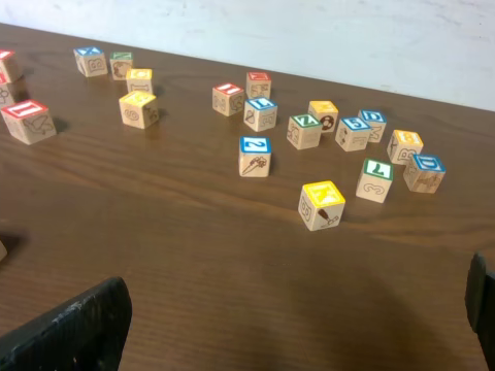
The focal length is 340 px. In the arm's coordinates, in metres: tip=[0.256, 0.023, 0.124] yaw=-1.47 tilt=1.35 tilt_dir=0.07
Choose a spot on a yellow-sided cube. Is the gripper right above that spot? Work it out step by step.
Yellow-sided cube: pixel (322, 202)
Where the gripper would land: below the picture
Error right in the picture ≈ 0.035 m
Error up in the picture ≈ 0.166 m
Picture right, in the arm's axes = (cos(yaw), sin(yaw)) = (cos(-1.47), sin(-1.47)) = (0.101, -0.995)
Picture up, in the arm's axes = (-sin(yaw), cos(yaw)) = (0.995, 0.101)
Move = error right · picture right + error up · picture up = 0.035 · (0.101, -0.995) + 0.166 · (0.995, 0.101) = (0.169, -0.018) m
New position = tip + move = (0.256, 0.023) + (0.169, -0.018) = (0.425, 0.005) m
Distance to move = √(0.169² + (-0.018)²) = 0.170 m
Lined up (within 0.02 m)? 0.170 ≥ 0.02, so no
